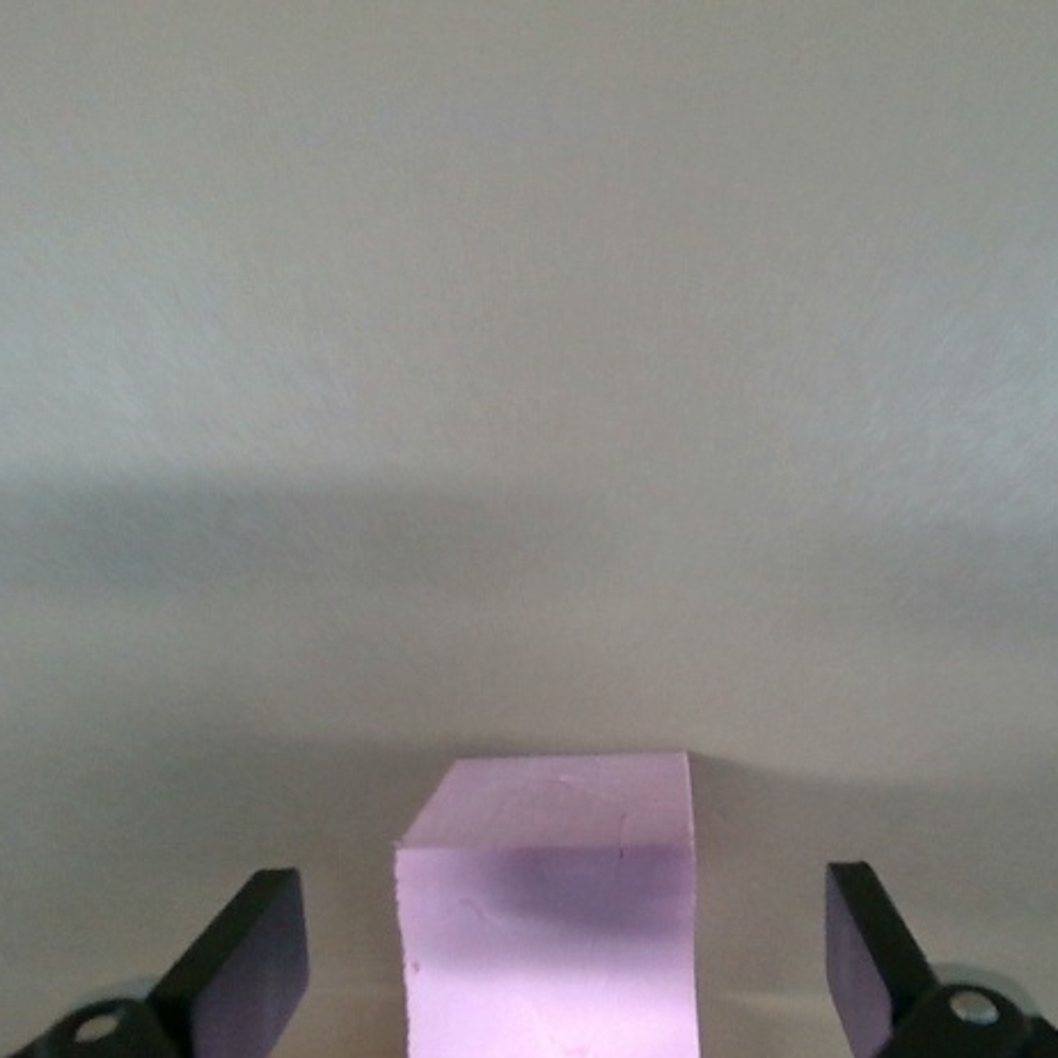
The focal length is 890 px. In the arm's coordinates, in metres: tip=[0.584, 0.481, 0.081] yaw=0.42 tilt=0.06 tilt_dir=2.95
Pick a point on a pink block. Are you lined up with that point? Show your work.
Pink block: pixel (555, 949)
Going straight down, the gripper lands at: (578, 832)
Offset right in the image ≈ -0.004 m
Offset up in the image ≈ -0.022 m
Image right, in the arm's axes = (cos(yaw), sin(yaw)) = (cos(0.42), sin(0.42)) = (0.913, 0.408)
Image up, in the arm's axes = (-sin(yaw), cos(yaw)) = (-0.408, 0.913)
Move = offset right × image right + offset up × image up = -0.004 × (0.913, 0.408) + (-0.022) × (-0.408, 0.913) = (0.005, -0.022) m
New position = tip + move = (0.584, 0.481) + (0.005, -0.022) = (0.589, 0.459) m
Distance to move = √(0.005² + (-0.022)²) = 0.023 m
Lined up (within 0.02 m)? 0.023 ≥ 0.02, so no
